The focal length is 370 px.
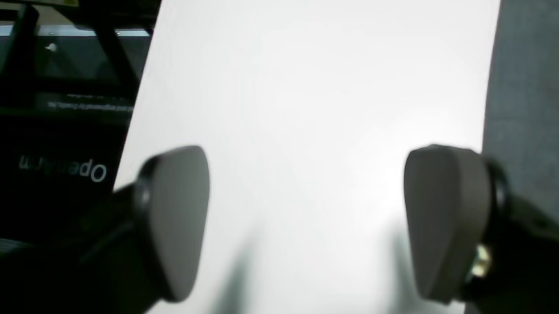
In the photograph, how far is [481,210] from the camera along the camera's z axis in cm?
7.0

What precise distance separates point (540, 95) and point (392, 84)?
75 millimetres

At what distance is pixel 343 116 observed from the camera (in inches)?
8.44

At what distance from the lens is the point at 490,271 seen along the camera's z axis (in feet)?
0.24

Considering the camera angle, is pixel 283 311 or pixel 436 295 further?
pixel 283 311

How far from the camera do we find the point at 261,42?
0.817ft

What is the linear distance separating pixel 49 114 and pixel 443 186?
1040 mm

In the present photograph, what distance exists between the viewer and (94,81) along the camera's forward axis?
73.4cm

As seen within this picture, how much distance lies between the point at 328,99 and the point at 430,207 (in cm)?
14.3

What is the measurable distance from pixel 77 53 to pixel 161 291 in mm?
1022

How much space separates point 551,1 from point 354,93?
114 millimetres

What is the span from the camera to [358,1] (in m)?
0.23

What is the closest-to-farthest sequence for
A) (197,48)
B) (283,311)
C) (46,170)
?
(283,311)
(197,48)
(46,170)

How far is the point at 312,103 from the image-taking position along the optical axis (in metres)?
0.22

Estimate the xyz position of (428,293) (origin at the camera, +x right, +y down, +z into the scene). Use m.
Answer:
(0.034, 0.032, 0.081)

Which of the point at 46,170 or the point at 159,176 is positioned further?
the point at 46,170

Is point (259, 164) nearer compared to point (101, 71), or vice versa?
point (259, 164)

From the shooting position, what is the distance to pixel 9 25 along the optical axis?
98.6 centimetres

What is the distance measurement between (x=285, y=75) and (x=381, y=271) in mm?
129

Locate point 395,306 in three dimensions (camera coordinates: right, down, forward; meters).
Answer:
(0.057, 0.074, 0.175)

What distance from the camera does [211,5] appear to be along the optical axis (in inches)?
10.75

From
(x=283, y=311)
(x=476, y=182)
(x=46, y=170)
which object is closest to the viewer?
(x=476, y=182)

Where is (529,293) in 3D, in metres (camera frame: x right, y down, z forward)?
(0.048, 0.026, 0.066)
